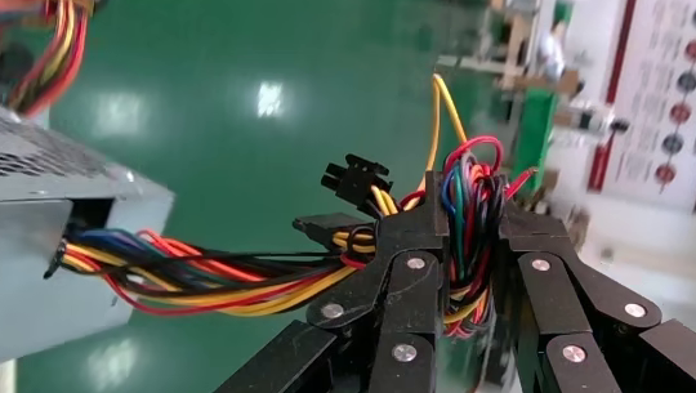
the spot at pixel [19, 101] ↔ the spot at pixel [0, 8] distance (centimetres) ... 8
the spot at pixel [23, 12] observed depth (centimetres) ... 44
the spot at pixel [0, 8] camera range (centimetres) ... 43
distance camera to the spot at pixel [14, 16] (centimetres) ... 44
the spot at pixel [19, 101] camera range (centimetres) ... 41
